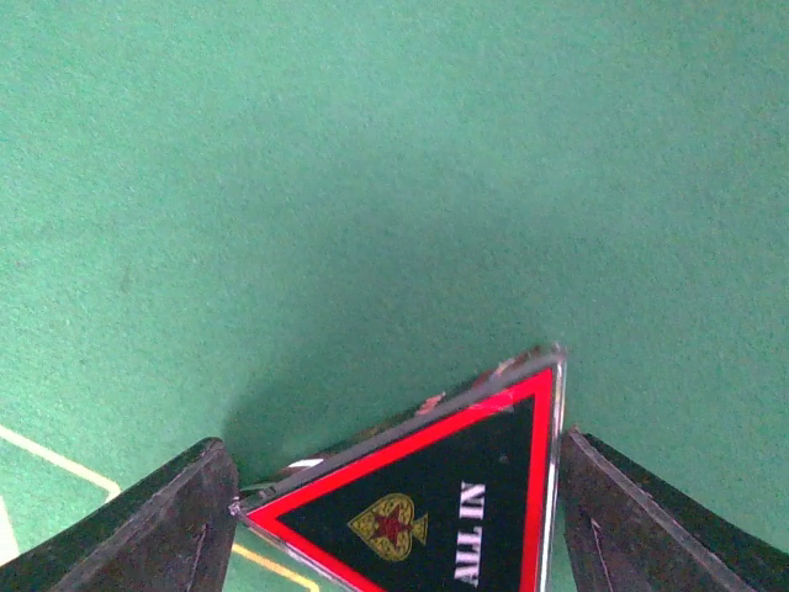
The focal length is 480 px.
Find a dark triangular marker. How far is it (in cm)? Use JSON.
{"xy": [437, 500], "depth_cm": 9.1}
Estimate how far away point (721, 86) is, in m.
0.096
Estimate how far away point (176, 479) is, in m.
0.074
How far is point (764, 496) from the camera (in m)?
0.097
